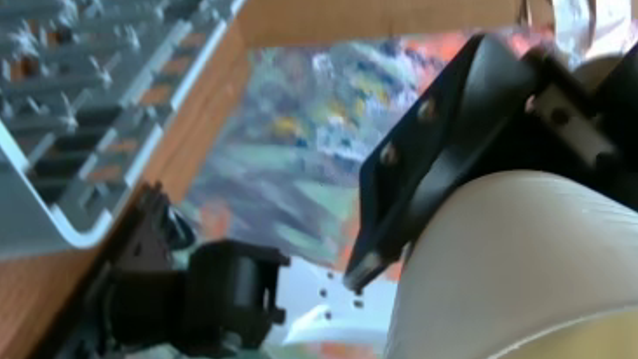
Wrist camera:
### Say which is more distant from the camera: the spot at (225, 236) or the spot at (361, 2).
spot at (225, 236)

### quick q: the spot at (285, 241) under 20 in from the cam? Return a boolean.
False

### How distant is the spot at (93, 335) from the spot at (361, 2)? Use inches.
23.3

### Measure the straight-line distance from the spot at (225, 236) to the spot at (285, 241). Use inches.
4.7

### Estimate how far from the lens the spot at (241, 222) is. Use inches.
44.1

